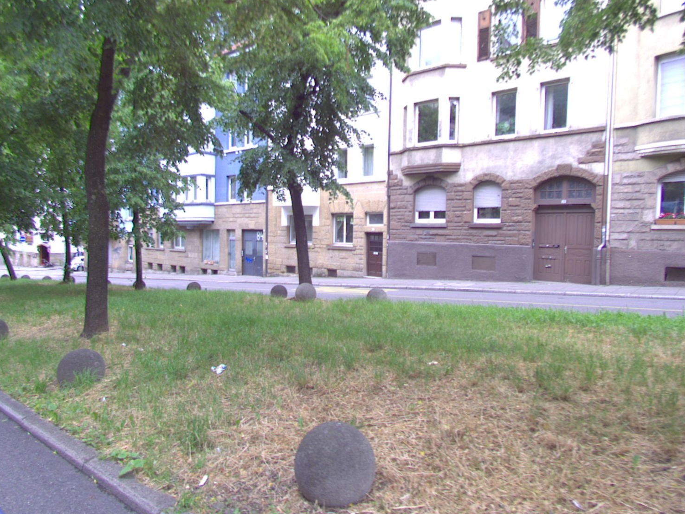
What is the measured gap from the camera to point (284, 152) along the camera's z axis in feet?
33.7

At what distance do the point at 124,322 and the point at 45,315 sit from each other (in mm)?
3469

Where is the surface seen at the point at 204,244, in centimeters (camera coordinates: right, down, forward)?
(-956, -85, 3191)

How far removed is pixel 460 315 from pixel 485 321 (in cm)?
83

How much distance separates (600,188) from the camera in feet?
52.3

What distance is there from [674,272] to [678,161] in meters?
3.38

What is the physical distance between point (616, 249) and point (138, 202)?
15.3 metres

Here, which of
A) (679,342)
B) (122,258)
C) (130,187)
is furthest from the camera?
(122,258)

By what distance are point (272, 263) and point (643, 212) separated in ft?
59.4

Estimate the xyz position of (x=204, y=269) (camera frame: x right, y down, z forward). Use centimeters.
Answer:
(-933, 80, 3117)

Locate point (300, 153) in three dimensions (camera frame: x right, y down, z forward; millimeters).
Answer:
(-1084, -2572, 11779)

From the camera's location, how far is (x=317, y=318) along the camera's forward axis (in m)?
7.15

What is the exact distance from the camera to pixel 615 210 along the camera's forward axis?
1565 centimetres

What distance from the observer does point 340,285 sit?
66.2 feet

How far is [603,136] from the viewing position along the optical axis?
15.9m

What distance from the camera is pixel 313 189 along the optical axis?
10430 mm

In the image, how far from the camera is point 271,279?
25.7 meters

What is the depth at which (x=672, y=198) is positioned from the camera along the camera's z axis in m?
18.6

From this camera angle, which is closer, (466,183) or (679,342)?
(679,342)

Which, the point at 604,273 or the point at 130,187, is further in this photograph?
the point at 604,273

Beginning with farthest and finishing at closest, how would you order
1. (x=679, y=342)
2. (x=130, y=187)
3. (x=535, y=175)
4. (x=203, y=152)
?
(x=535, y=175)
(x=130, y=187)
(x=203, y=152)
(x=679, y=342)

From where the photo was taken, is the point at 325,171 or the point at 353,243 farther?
the point at 353,243

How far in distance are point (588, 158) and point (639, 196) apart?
2.04 metres
